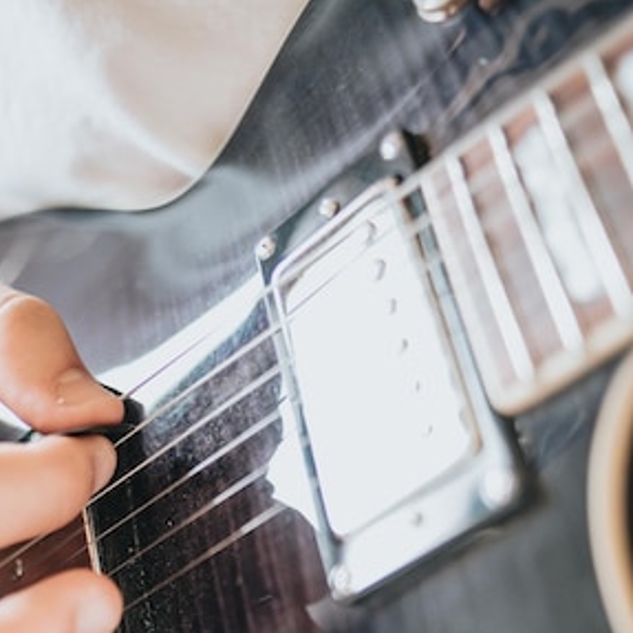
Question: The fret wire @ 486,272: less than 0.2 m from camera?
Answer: No.

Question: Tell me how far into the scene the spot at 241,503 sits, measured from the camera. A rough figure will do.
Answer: 0.47 m.

